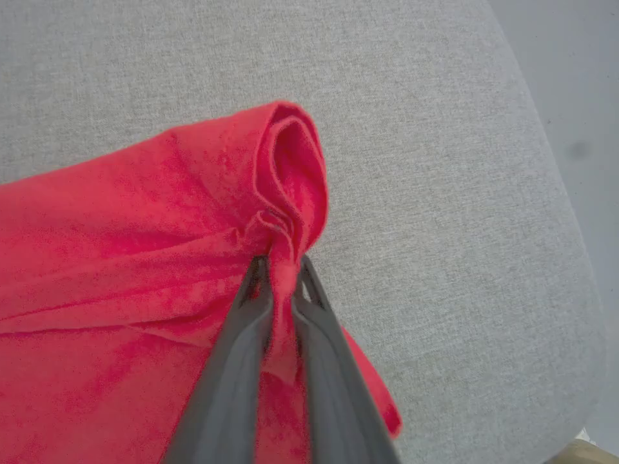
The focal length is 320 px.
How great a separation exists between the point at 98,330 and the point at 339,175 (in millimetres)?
140

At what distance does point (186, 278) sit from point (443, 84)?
18.8cm

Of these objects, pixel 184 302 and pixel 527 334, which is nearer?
pixel 184 302

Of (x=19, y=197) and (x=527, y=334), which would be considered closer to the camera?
(x=19, y=197)

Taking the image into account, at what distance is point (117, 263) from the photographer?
12.9 cm

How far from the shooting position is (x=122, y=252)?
0.444 ft

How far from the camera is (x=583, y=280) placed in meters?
0.20

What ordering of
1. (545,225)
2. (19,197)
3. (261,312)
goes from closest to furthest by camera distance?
1. (261,312)
2. (19,197)
3. (545,225)

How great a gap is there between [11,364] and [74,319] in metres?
0.04

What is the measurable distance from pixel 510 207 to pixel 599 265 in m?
0.08

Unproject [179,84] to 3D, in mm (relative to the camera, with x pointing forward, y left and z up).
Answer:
(163, 69, 79)

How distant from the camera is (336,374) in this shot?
0.07 metres

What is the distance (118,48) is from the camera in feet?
0.53

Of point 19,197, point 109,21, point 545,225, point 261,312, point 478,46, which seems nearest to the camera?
point 261,312

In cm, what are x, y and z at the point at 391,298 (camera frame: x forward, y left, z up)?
(16.6, -4.1, -3.3)

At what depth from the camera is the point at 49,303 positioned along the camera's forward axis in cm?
12.7

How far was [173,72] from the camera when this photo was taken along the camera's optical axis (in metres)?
0.16

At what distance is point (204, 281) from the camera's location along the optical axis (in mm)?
141

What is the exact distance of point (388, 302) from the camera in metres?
0.17

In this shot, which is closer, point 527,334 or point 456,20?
point 527,334

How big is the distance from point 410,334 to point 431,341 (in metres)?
0.01

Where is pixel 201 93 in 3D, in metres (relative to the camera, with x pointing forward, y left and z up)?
(0.165, 0.057, 0.074)

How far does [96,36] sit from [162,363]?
0.583 ft
